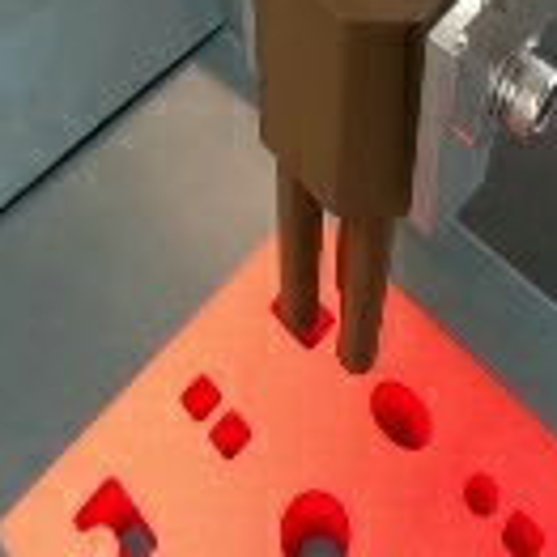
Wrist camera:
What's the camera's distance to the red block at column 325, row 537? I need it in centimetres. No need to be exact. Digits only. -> 37
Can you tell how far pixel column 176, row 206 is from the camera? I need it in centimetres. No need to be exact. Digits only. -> 50
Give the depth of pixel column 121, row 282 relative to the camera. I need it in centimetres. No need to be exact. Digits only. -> 47
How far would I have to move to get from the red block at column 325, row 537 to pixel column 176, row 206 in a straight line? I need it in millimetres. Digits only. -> 222
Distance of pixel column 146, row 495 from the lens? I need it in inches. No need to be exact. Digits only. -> 14
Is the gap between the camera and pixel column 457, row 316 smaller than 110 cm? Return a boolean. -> True
